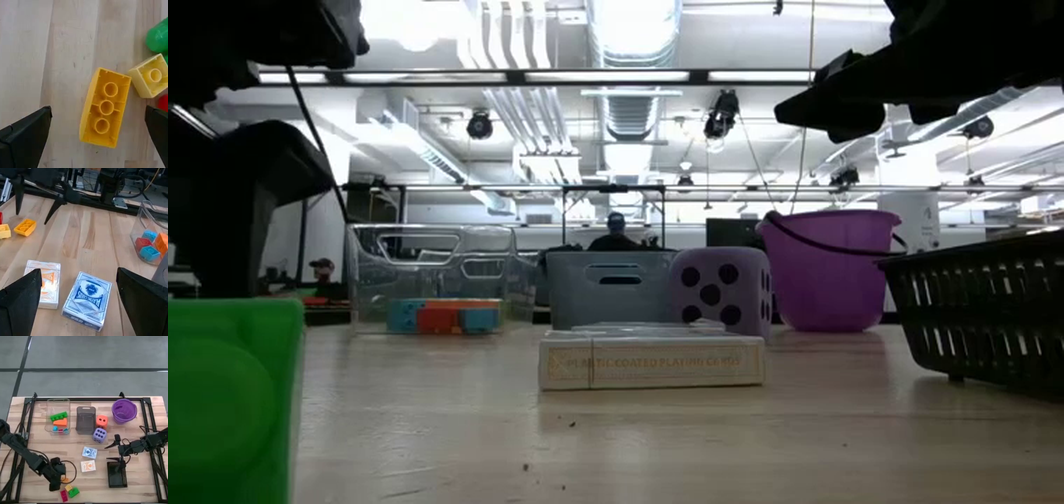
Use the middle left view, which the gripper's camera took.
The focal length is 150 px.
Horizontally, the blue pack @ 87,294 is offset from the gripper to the right.
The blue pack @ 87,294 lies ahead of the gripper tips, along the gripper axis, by 0.126m.
